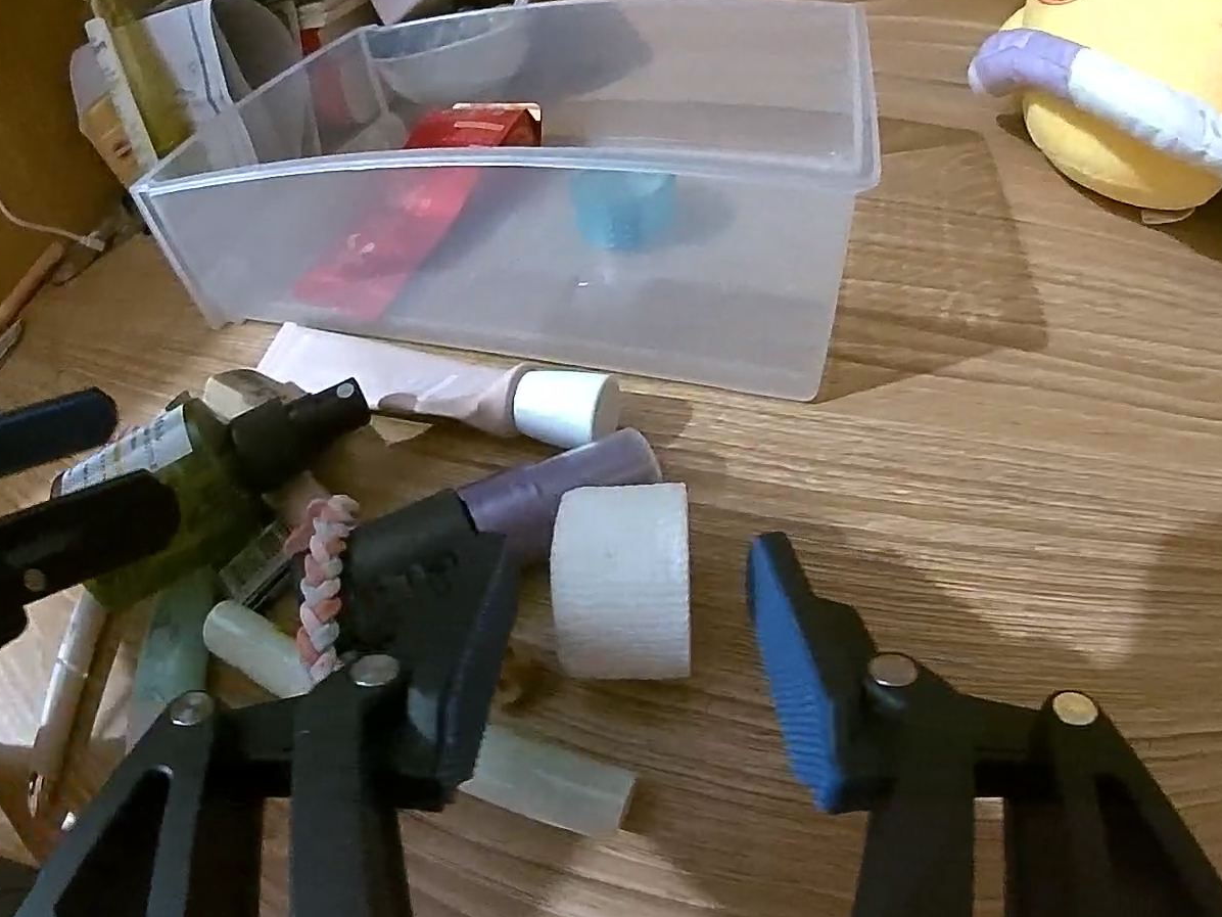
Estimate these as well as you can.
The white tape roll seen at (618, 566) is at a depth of 10.7 centimeters.
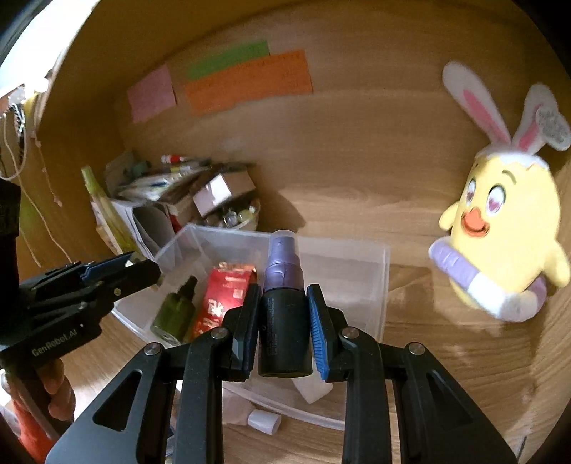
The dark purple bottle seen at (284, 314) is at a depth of 9.8 centimeters.
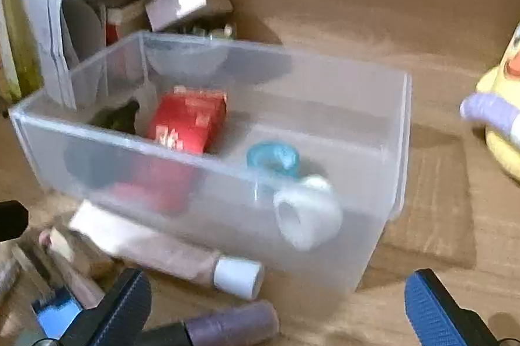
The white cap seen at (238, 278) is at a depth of 18.6 centimeters.
